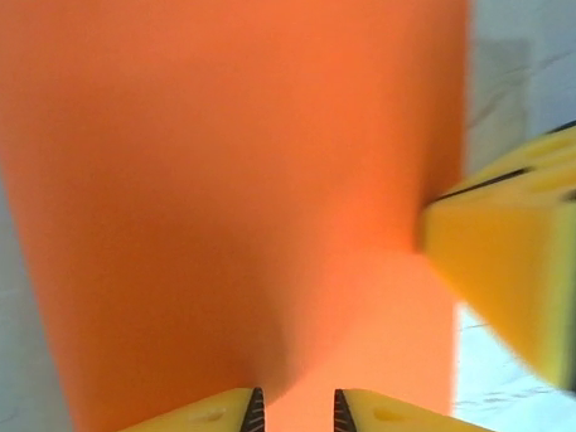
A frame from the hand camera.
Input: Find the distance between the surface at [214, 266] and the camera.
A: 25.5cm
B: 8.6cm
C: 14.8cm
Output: B
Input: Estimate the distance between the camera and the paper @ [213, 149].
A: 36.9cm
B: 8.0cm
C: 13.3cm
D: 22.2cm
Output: B
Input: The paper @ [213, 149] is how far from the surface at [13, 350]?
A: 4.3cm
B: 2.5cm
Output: A
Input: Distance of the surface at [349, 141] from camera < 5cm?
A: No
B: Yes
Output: A
